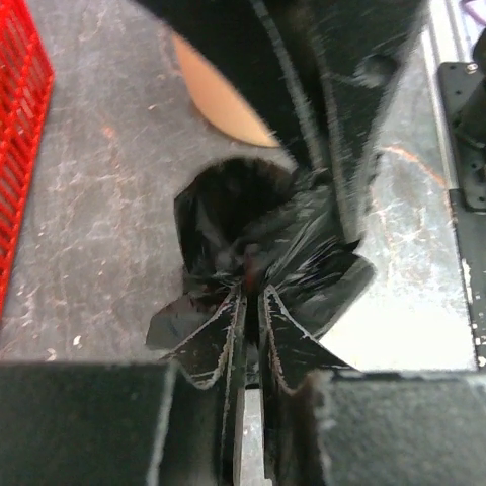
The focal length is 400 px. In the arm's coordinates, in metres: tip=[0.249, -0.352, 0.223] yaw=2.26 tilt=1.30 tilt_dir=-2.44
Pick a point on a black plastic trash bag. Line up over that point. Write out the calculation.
Black plastic trash bag: pixel (252, 238)
Going straight down, the gripper lands at: (265, 369)
Error right in the image ≈ 0.000 m
Error up in the image ≈ 0.025 m
Image right, in the arm's axes = (cos(yaw), sin(yaw)) = (cos(2.26), sin(2.26)) = (-0.636, 0.772)
Image up, in the arm's axes = (-sin(yaw), cos(yaw)) = (-0.772, -0.636)
Move = error right × image right + error up × image up = 0.000 × (-0.636, 0.772) + 0.025 × (-0.772, -0.636) = (-0.019, -0.016) m
Target = tip + move = (0.249, -0.352) + (-0.019, -0.016) = (0.230, -0.368) m
Distance to move = √((-0.019)² + (-0.016)²) = 0.025 m
Already lined up (within 0.02 m)? 0.025 ≥ 0.02, so no
